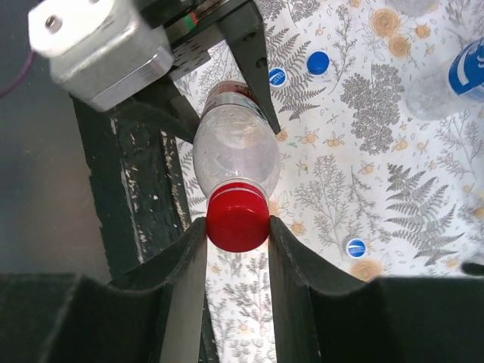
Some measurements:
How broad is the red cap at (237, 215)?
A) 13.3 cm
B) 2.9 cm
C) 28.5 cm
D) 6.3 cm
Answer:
B
